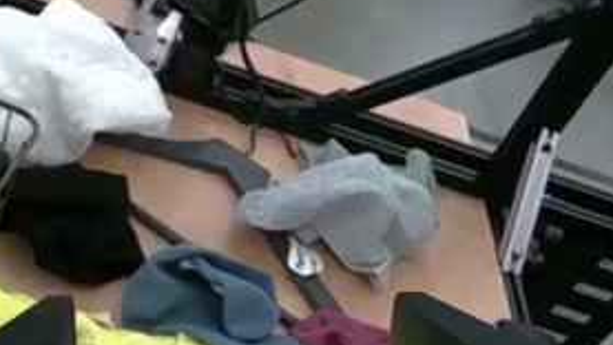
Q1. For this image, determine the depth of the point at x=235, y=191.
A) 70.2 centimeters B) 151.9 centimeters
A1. A

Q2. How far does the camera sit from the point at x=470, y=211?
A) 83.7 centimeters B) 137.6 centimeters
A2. A

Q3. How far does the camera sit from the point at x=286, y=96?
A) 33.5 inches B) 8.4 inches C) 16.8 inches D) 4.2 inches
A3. A

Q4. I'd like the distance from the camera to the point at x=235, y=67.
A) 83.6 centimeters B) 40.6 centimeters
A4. A

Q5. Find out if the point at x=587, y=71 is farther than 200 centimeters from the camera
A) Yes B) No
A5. B

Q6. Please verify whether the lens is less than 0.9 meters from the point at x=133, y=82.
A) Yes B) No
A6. A

